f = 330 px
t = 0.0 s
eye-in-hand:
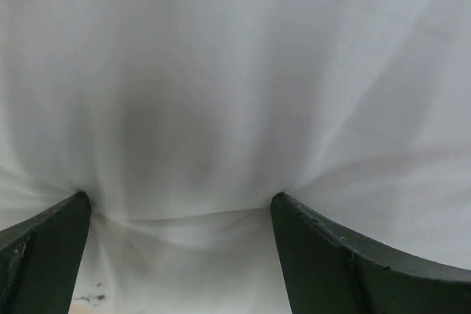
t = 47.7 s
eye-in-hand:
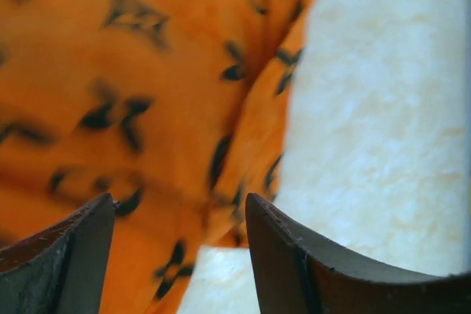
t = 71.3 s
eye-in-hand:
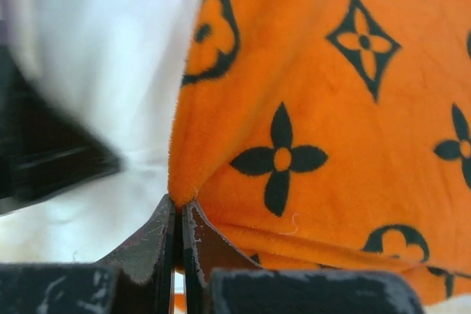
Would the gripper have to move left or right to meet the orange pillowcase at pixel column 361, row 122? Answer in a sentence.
The answer is right.
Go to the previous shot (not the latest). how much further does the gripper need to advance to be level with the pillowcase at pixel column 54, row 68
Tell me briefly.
9 centimeters more.
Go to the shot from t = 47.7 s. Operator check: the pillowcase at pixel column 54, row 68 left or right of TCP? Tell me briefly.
Left, as far as I can tell.
